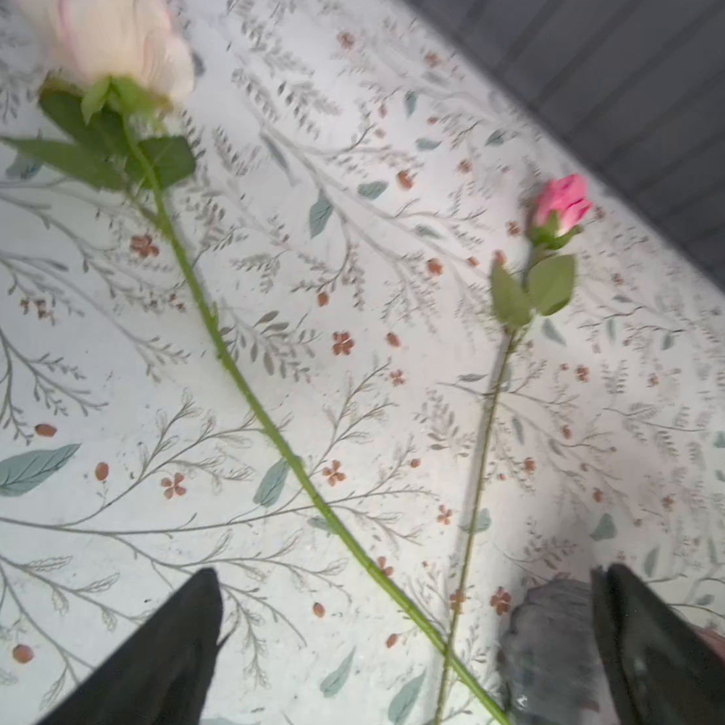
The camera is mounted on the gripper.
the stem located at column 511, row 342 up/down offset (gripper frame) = 7.8 cm down
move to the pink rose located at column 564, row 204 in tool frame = 14.3 cm to the right; 1.1 cm up; 33.9 cm forward
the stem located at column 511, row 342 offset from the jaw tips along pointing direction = 26.3 cm
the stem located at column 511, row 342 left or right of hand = right
